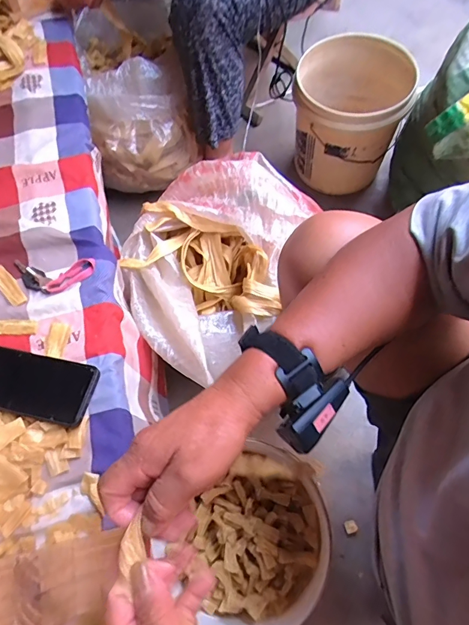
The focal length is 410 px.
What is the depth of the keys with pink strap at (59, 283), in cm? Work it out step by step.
Opposite edges: (15, 267), (95, 264)
Physical size ~ 11.2 cm
Size in the image = sqrt((95 - 15)**2 + (267 - 264)**2) = 80 px
Depth = focal length * physical size / size in the image = 410 * 11.2 / 80 = 57.4 cm
